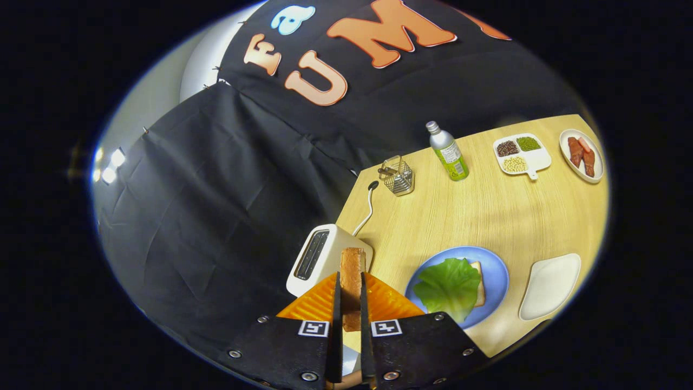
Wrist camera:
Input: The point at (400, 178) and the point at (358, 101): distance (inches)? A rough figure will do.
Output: Roughly 19in
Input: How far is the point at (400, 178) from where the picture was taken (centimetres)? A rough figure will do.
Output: Roughly 51cm
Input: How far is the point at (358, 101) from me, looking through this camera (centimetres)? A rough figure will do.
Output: Roughly 67cm
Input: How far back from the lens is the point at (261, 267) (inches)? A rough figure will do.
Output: Roughly 32in
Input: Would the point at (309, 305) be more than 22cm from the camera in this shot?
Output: No
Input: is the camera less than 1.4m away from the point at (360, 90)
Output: Yes
